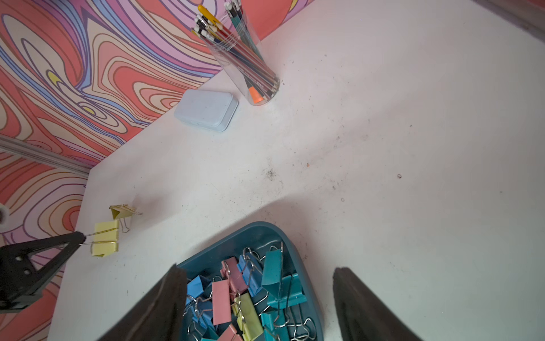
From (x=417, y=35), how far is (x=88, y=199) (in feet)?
3.267

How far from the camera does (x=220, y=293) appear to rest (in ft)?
0.966

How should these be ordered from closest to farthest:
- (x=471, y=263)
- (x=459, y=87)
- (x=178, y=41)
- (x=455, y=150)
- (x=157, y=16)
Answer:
(x=471, y=263) → (x=455, y=150) → (x=459, y=87) → (x=157, y=16) → (x=178, y=41)

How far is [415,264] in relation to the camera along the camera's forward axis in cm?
22.4

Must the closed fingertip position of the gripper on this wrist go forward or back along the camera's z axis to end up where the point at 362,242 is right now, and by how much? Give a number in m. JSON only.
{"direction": "forward", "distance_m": 0.160}

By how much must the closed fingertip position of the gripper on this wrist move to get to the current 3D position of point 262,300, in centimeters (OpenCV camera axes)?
(-0.3, 12.9, 18.8)

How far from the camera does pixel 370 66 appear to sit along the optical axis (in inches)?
13.69

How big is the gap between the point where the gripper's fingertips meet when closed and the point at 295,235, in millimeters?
214

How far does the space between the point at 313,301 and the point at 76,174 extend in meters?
0.973

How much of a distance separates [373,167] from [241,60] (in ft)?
0.934

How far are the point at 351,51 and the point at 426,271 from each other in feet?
1.201

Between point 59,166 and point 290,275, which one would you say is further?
point 59,166

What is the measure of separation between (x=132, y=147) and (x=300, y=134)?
0.605 meters

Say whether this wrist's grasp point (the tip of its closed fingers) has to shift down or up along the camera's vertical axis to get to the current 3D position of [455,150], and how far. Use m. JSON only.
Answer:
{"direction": "up", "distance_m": 0.074}

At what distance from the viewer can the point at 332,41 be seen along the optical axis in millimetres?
412

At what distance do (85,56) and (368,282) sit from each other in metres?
0.766

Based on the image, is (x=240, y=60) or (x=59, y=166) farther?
(x=59, y=166)

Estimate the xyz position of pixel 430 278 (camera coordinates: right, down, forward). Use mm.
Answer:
(187, 114, 214)

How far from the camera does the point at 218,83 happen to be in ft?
1.809

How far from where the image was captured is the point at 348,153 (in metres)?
0.307

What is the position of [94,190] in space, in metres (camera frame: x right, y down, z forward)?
(-0.601, 0.068, 0.674)

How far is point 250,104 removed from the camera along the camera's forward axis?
454 mm

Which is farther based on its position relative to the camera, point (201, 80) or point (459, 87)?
point (201, 80)

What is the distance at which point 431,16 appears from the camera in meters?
0.329

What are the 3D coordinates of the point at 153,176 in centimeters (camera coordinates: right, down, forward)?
(-31.1, 1.5, 53.6)

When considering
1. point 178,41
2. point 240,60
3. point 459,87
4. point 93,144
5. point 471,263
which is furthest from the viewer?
point 93,144

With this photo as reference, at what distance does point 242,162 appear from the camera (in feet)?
1.322
